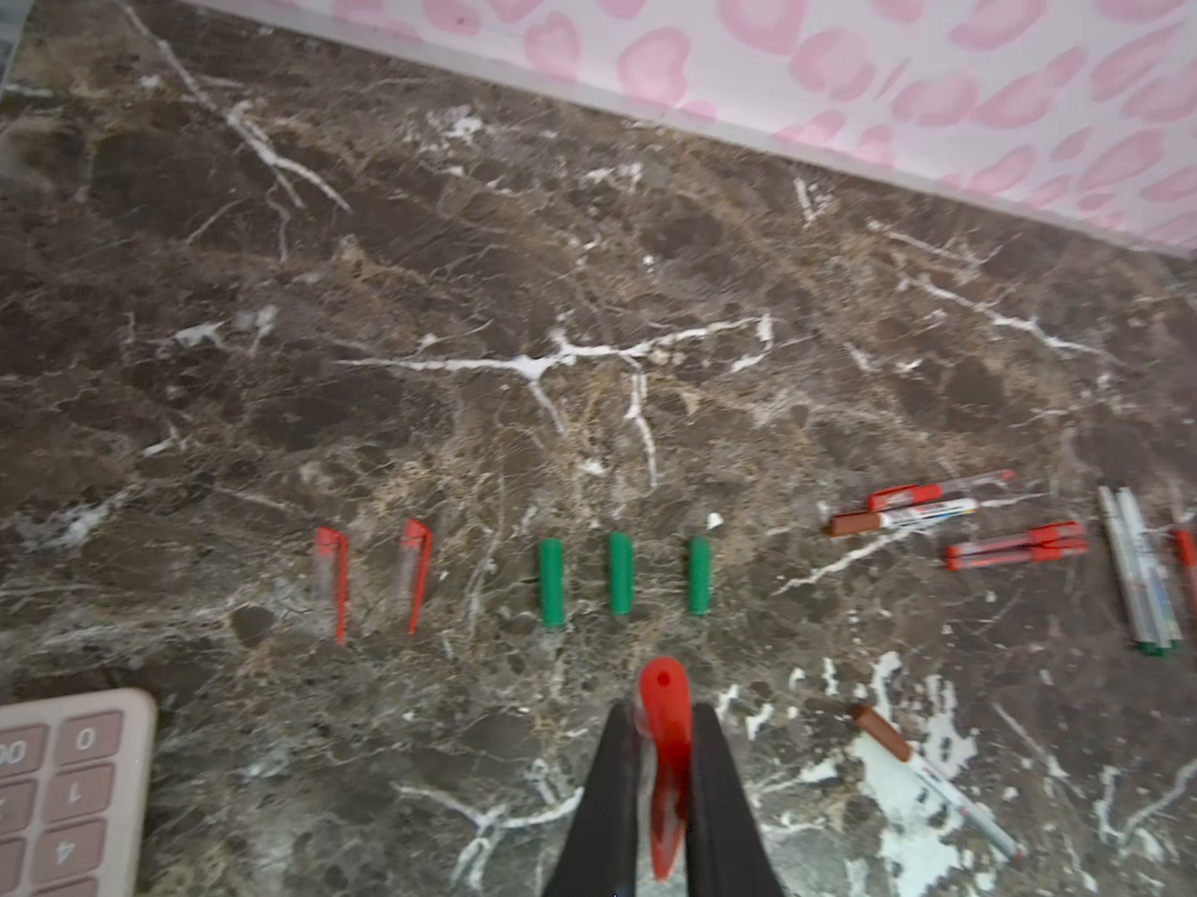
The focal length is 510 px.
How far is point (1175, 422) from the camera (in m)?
0.526
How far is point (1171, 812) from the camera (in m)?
0.386
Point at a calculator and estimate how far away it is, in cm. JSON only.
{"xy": [87, 769], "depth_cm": 18.9}
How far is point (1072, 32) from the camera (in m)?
0.395
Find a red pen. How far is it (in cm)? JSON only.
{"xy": [902, 496], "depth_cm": 36.7}
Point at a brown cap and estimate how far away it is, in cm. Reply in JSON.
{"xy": [862, 713], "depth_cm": 31.1}
